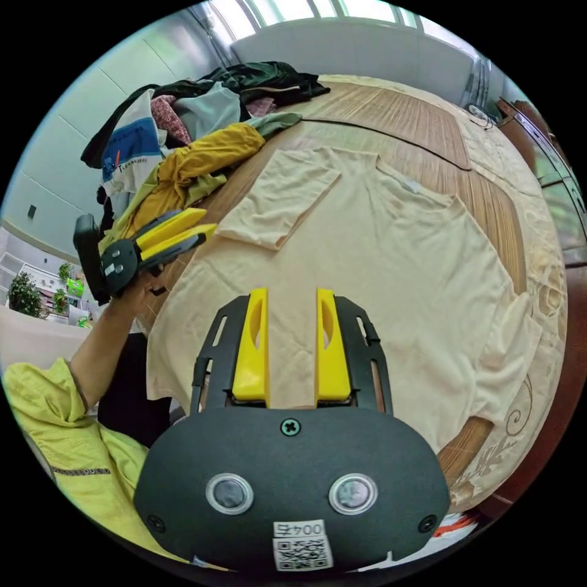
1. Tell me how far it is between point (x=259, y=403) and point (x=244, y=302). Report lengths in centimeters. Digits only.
5.9
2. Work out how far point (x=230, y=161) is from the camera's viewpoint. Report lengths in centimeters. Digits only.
33.0
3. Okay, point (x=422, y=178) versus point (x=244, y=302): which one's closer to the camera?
point (x=244, y=302)
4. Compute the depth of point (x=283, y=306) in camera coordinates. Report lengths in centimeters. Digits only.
25.2
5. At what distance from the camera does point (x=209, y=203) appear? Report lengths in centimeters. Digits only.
35.1
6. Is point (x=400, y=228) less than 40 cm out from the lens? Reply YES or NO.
YES
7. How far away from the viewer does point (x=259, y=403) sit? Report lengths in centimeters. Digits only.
6.0
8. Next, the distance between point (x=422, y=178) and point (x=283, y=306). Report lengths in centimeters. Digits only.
38.4
